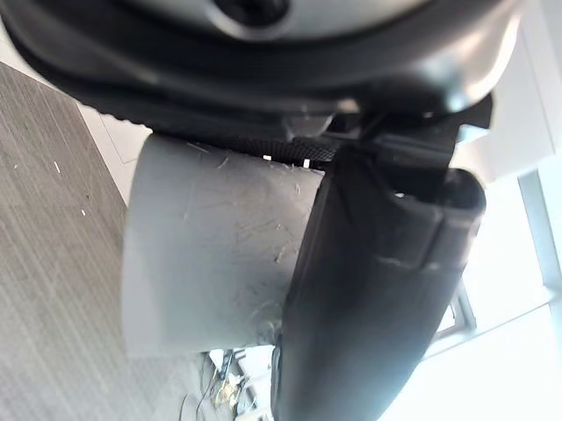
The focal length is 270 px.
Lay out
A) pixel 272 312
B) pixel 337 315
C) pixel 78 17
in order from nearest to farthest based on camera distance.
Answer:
pixel 78 17, pixel 337 315, pixel 272 312

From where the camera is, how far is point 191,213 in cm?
8.7

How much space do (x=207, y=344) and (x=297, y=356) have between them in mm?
33

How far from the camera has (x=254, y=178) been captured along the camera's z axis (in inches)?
3.75

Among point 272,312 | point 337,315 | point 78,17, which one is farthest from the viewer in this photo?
point 272,312

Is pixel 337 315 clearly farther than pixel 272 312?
No

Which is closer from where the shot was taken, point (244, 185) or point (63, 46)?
point (63, 46)

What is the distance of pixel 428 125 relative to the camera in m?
0.059

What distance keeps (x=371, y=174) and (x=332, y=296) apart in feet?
0.102

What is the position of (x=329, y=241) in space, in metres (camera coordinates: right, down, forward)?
(0.009, 0.005, 0.067)

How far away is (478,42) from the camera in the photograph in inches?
1.87

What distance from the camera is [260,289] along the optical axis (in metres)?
0.091

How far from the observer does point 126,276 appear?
8.6 centimetres

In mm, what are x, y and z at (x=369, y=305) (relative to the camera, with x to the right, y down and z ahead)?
(18, 20, 62)

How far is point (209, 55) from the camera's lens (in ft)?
0.161

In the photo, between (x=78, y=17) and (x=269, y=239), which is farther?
(x=269, y=239)

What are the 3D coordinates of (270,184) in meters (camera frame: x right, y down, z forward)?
(-0.008, -0.013, 0.097)

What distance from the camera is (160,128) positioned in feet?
0.244

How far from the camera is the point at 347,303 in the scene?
2.52 inches

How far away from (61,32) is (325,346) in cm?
8.4

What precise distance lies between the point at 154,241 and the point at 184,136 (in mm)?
34

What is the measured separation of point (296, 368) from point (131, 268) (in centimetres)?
6.0
